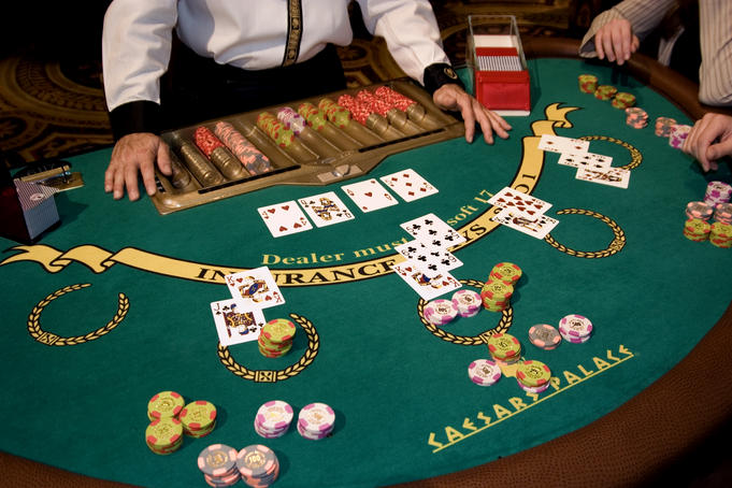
> What is the depth value of pixel (299, 9)? Use a full sentence.
The photo places pixel (299, 9) at a depth of 163 cm.
> does the shirt cuff at (134, 118) sit further than 220 cm away from the lens
No.
> Who is nearer to the camera, the playing card at (526, 223) or pixel (386, 379)? Use a full sentence.
In this photo, of the playing card at (526, 223) and pixel (386, 379), the one closer to the camera is pixel (386, 379).
> does the camera sit more than 60 cm from pixel (203, 168)
Yes.
> camera to pixel (159, 197) distance pls
Use a full sentence.
The camera's distance to pixel (159, 197) comes out to 139 cm.
> Pixel (299, 9) to the playing card at (526, 223), how far? Use a full sentence.
The distance separating pixel (299, 9) and the playing card at (526, 223) is roughly 57 cm.
